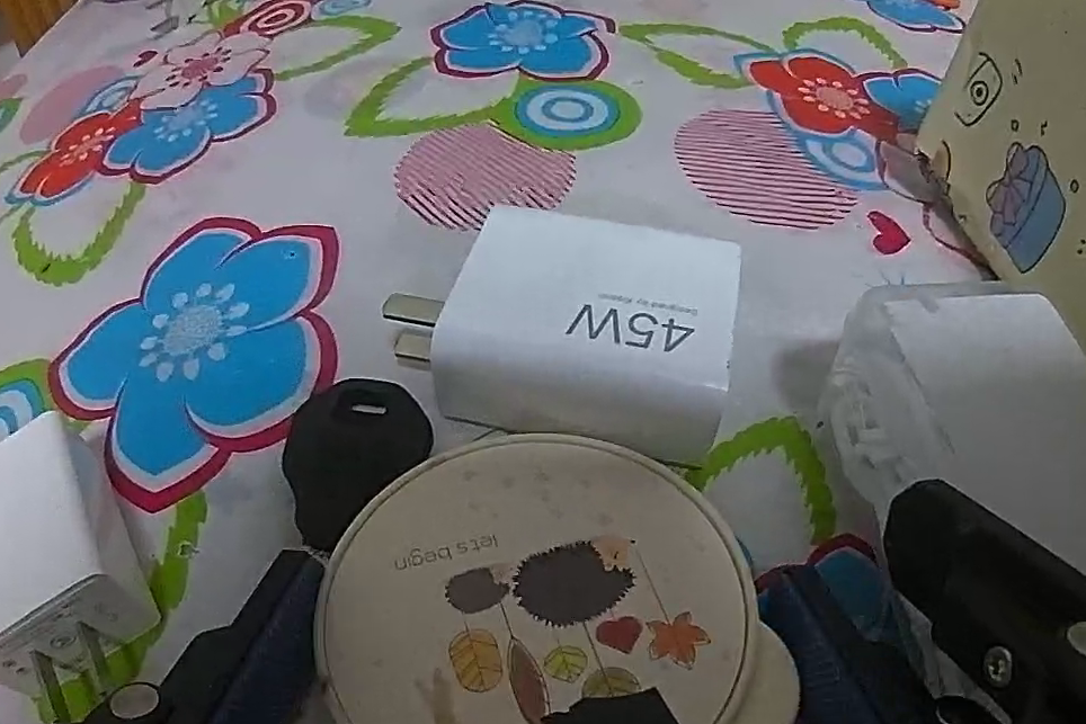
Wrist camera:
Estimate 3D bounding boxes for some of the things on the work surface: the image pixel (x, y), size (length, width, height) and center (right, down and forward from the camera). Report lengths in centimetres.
1. white power adapter: [623, 334]; [7.6, 4.3, 2.6]; [0.0, -0.6, 14.3] cm

